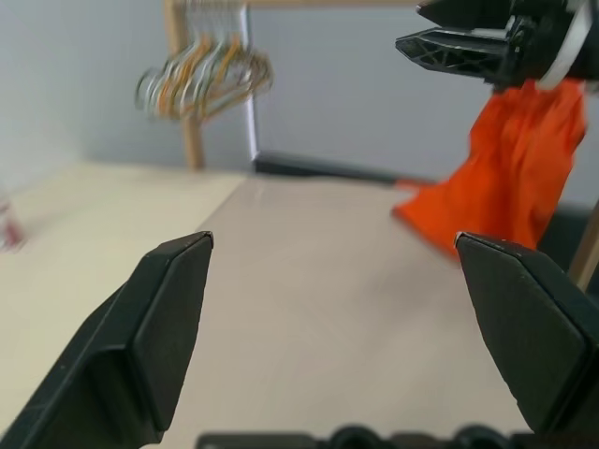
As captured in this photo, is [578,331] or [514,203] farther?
[514,203]

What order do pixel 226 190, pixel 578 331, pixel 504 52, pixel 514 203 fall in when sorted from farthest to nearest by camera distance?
pixel 226 190
pixel 514 203
pixel 504 52
pixel 578 331

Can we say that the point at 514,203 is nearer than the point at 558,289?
No

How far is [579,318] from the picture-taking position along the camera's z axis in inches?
2.44

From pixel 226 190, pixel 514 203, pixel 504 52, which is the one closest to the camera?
pixel 504 52

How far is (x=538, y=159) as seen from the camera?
41.6 centimetres

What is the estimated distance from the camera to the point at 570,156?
0.410 meters

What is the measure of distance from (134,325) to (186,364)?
24 mm

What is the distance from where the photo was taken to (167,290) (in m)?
0.070

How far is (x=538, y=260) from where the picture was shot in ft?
0.251

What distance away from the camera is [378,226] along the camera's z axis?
54.4cm

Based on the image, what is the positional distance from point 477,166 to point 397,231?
0.138m

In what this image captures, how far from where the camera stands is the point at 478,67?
9.32 inches

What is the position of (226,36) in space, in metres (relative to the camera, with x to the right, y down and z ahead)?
(-0.119, -0.324, 0.630)

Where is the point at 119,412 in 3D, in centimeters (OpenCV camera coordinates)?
(-3.0, 3.2, 6.2)

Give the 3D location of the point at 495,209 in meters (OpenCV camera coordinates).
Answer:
(0.257, -0.021, 0.476)

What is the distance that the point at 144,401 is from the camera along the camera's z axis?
0.065 m

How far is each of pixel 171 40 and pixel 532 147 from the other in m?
0.585

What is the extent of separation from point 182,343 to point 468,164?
519 millimetres

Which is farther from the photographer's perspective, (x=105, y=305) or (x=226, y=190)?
(x=226, y=190)

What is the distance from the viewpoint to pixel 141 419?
0.217ft

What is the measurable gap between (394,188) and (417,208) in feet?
0.398
